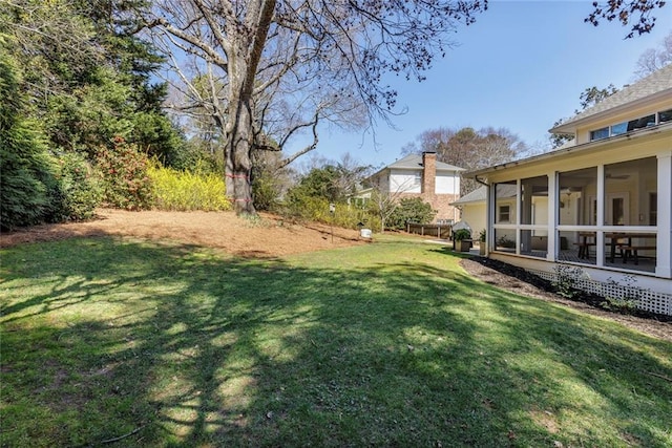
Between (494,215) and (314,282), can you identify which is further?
(494,215)

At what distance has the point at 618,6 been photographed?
3652 millimetres

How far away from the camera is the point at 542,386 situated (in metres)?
2.95

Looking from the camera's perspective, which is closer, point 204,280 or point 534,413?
point 534,413

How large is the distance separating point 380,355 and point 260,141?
19050 mm

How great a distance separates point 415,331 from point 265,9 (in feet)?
22.4

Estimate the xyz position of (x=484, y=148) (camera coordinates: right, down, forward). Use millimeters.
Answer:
(16485, -8388, 38062)

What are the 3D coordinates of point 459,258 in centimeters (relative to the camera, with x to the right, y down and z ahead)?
(378, 106, 1052)

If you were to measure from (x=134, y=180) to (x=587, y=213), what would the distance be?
1454cm

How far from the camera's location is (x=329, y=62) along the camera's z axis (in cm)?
662

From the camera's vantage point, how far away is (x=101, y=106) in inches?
411

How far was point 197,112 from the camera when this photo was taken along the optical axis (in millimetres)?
20391

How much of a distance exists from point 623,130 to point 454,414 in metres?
11.2

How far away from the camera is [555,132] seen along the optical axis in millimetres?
11820

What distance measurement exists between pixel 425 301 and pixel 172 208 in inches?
372

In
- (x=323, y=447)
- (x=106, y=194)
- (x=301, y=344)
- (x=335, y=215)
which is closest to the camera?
(x=323, y=447)

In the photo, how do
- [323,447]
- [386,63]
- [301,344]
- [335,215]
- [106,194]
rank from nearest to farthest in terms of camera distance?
[323,447] < [301,344] < [386,63] < [106,194] < [335,215]

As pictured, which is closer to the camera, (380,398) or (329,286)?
(380,398)

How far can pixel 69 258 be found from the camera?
18.2 ft

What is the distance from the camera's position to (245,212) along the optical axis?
12.2 m

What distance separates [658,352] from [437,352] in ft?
9.30

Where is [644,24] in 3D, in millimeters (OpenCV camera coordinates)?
(3281, -2124, 3652)

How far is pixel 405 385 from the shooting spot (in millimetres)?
2854
